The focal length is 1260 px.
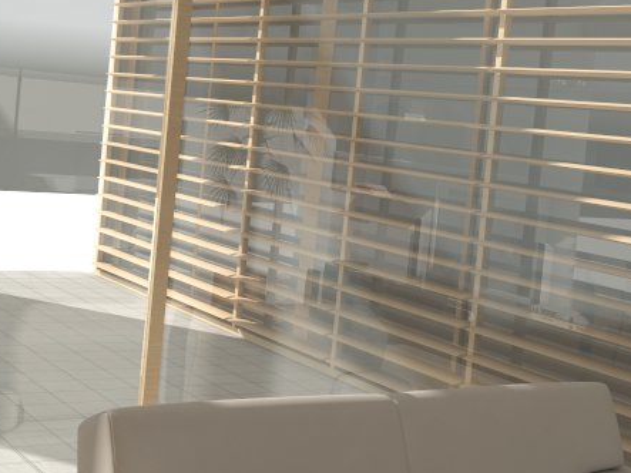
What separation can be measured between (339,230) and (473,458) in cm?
106

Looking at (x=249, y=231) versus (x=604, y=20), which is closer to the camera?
(x=249, y=231)

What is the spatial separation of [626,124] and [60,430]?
2.58 meters

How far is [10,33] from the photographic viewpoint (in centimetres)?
389

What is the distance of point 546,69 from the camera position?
4924mm

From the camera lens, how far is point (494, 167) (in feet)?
15.9

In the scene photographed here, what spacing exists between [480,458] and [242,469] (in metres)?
0.80

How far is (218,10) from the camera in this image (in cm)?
419

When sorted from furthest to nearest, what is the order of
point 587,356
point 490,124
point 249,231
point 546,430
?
point 587,356 → point 490,124 → point 249,231 → point 546,430

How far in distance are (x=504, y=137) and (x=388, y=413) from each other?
1534 mm

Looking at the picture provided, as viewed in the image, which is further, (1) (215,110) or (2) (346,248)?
(2) (346,248)

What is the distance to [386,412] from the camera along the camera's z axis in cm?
374

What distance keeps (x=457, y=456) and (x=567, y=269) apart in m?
1.53

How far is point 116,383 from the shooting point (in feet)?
13.8

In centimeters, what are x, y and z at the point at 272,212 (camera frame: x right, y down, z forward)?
(-15, -8, 439)

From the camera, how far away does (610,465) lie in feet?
13.5

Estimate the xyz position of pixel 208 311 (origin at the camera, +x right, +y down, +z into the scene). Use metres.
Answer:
(-0.36, 0.25, 4.32)

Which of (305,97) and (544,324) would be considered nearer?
(305,97)

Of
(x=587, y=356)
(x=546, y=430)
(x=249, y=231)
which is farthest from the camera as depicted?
(x=587, y=356)

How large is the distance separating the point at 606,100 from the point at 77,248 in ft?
7.46

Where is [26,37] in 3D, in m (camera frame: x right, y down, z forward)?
(-0.88, -0.61, 3.91)

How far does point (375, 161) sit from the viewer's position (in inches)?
180

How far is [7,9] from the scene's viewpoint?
3870 mm
